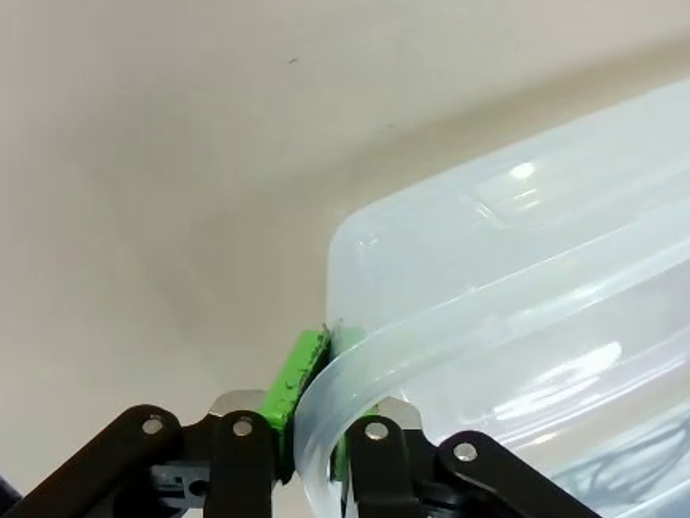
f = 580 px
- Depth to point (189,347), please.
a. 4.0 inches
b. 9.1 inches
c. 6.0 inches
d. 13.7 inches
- b. 9.1 inches
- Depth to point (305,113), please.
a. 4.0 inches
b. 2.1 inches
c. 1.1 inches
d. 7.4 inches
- d. 7.4 inches
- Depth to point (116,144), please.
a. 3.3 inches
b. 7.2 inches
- b. 7.2 inches
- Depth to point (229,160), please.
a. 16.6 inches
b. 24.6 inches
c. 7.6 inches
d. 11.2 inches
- c. 7.6 inches
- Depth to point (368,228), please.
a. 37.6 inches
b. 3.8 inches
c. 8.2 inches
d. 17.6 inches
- c. 8.2 inches
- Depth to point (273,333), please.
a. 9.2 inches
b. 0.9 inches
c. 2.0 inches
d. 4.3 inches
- a. 9.2 inches
